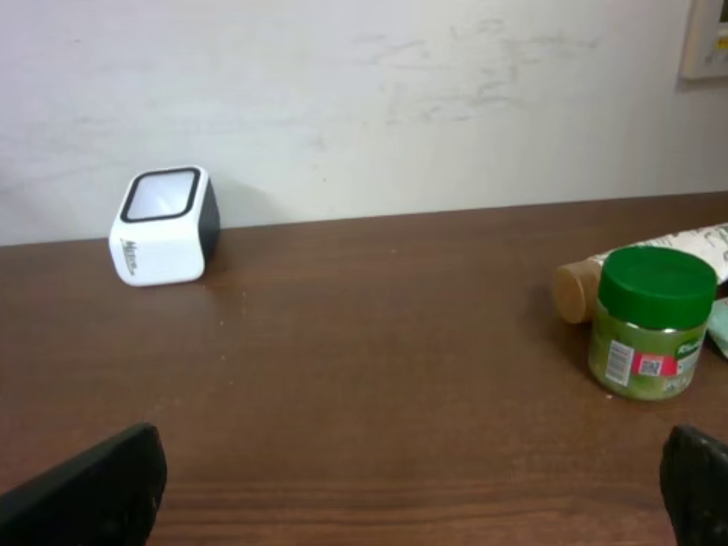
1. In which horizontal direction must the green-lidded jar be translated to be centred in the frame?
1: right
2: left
2
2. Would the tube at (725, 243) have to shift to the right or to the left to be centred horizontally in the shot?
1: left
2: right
1
